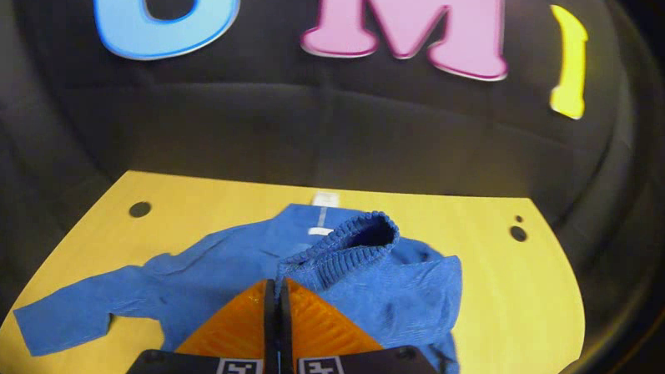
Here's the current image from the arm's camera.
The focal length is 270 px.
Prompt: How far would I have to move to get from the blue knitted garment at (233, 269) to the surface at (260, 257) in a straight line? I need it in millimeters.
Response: 52

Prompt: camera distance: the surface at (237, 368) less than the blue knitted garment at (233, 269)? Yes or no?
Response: yes

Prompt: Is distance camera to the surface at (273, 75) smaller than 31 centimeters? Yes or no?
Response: no

